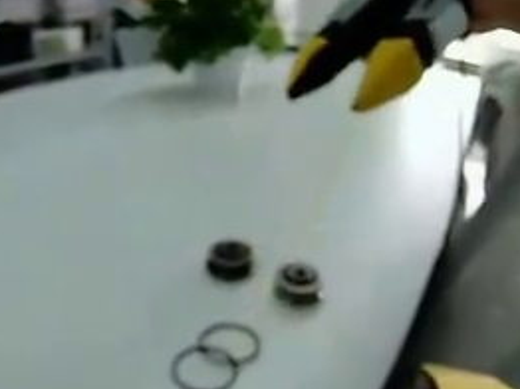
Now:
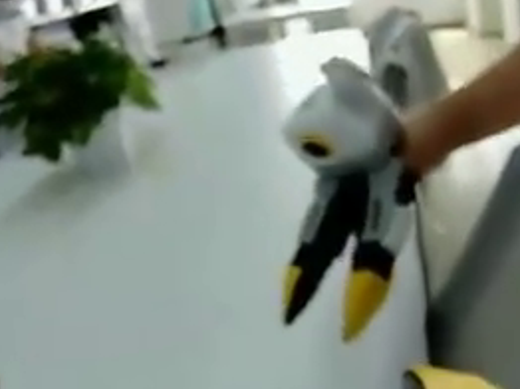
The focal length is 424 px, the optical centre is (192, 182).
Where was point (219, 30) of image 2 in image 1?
hidden
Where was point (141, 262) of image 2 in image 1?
[223, 150]
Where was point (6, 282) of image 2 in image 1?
[102, 134]
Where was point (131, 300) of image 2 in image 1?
[204, 167]
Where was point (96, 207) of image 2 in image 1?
[199, 113]
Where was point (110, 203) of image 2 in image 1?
[212, 114]
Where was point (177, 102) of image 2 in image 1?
hidden
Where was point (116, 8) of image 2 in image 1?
out of view
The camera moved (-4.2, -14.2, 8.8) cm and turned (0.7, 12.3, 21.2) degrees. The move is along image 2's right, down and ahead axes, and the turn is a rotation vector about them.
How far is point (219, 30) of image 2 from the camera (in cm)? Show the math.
In image 1: hidden, so can't triangulate
Depth by eye ≈ 214.4 cm
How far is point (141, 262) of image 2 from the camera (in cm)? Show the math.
In image 1: (223, 150)
Lens distortion: small
Without the rotation = (223, 150) rotated by (-0.7, -12.3, -21.2) degrees = (121, 162)
Parallax in y = 162 - 262 = -100 px
Pixels from centre = 162 - 182 = -20 px
Depth = (focal length · move down - pixels from centre · move ahead) / parallax = (424 · (-14.2) - (-20) · 8.8) / (-100) = (-6020.8 - (-176)) / (-100) = -5844.8 / (-100) = 58.4 cm
